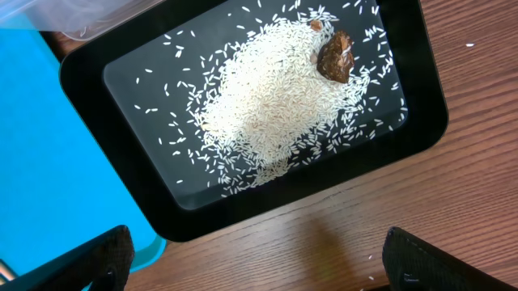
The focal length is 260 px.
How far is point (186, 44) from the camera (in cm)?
22.9
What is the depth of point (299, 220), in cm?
28.1
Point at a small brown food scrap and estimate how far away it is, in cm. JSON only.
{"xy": [335, 64], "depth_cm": 20.2}
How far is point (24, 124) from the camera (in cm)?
25.6
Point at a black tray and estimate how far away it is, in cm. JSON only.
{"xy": [179, 223], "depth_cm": 26.5}
